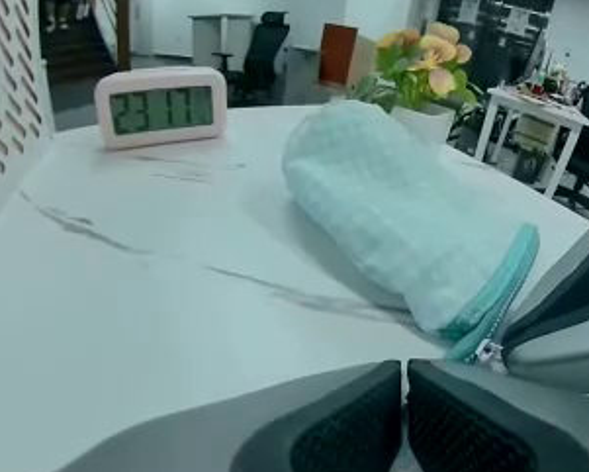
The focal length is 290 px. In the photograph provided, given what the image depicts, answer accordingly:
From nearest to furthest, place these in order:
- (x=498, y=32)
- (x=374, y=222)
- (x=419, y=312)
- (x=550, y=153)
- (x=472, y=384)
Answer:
(x=472, y=384) < (x=419, y=312) < (x=374, y=222) < (x=550, y=153) < (x=498, y=32)

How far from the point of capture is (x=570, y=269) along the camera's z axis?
92 millimetres

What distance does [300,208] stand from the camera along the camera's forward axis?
0.22 meters

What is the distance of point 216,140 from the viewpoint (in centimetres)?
33.7

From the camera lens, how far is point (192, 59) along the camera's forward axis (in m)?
3.67

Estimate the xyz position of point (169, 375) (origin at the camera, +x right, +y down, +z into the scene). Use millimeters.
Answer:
(-55, 57, 123)

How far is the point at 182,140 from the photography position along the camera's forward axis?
32.8 cm

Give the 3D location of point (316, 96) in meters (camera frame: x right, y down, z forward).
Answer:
(0.152, -1.341, 2.727)

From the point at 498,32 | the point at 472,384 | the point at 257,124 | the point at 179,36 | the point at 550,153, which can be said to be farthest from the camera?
the point at 179,36

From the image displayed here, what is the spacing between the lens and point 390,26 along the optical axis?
3.01 m

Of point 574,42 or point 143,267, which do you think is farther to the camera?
point 574,42

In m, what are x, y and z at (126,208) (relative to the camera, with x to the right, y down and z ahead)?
(-0.127, -0.019, 0.224)

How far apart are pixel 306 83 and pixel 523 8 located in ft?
11.12

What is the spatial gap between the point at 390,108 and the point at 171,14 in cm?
529.2

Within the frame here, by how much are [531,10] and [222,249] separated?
502.2 cm

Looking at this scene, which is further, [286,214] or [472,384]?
[286,214]

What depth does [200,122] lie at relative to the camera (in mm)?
324

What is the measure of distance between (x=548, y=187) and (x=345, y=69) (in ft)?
7.48

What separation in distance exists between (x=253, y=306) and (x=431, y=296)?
8.7cm

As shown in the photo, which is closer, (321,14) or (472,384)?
(472,384)

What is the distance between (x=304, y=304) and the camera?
0.15 metres

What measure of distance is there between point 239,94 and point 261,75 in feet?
1.01

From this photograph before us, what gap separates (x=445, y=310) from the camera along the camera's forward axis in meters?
0.12
